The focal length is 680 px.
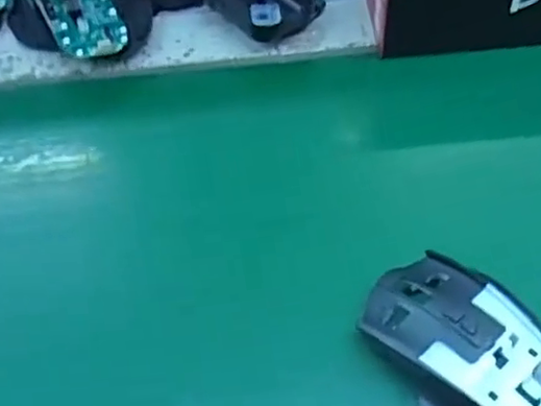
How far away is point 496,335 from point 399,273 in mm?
57

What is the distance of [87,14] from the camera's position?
0.451 m

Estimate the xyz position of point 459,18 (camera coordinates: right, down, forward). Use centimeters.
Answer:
(11.9, -11.6, 42.3)

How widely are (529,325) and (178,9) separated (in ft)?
1.031

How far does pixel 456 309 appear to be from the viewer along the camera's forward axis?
0.312 metres

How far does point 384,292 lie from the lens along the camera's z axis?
1.091 ft

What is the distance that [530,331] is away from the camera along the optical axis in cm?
30.3

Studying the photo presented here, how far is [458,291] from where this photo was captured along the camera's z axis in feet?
1.056

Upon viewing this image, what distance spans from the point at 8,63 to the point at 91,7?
0.068m

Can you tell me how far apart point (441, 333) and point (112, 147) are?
234 millimetres

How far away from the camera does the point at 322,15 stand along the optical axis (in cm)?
47.6

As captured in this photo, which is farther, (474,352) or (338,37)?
(338,37)

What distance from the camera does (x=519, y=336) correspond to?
0.992 feet

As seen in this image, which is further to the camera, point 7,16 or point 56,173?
point 7,16

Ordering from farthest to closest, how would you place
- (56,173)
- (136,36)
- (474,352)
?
(136,36)
(56,173)
(474,352)

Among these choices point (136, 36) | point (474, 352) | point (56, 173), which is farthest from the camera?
point (136, 36)

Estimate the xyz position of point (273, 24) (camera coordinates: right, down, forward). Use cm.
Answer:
(0.2, -11.7, 44.7)

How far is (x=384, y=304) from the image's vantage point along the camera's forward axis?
331 millimetres

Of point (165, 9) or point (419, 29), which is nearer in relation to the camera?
point (419, 29)

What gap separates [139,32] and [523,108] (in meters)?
0.283

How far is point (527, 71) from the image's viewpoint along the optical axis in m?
0.484

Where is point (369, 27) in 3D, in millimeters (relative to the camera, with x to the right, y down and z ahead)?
(68, -120, 464)

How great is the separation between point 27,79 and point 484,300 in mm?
321
